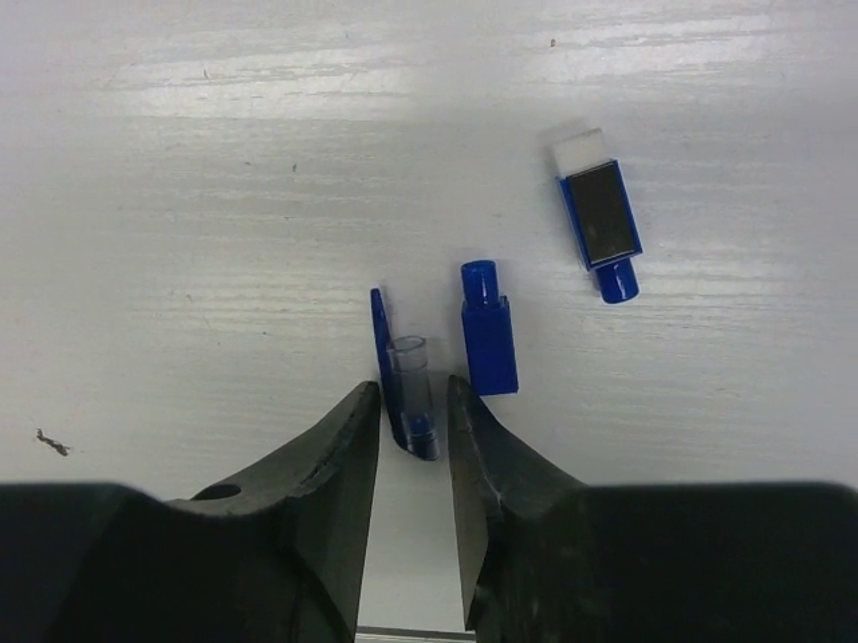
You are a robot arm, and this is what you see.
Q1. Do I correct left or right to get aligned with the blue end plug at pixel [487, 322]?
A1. right

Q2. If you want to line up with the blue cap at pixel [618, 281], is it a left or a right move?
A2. right

